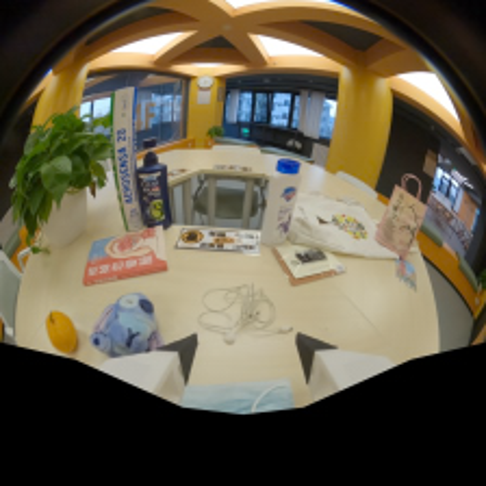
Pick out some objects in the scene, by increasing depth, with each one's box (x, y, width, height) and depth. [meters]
blue plush toy: [91, 293, 72, 65]; 0.191 m
white wired earphones: [197, 284, 96, 61]; 0.326 m
white bottle: [260, 158, 42, 87]; 0.365 m
red and white book: [82, 226, 85, 60]; 0.368 m
dark blue bottle: [137, 152, 34, 78]; 0.380 m
sticker sheet: [176, 228, 84, 26]; 0.451 m
white tote bag: [289, 193, 108, 65]; 0.567 m
sticker sheet: [167, 169, 20, 11]; 0.839 m
green potted plant: [206, 126, 17, 13]; 4.291 m

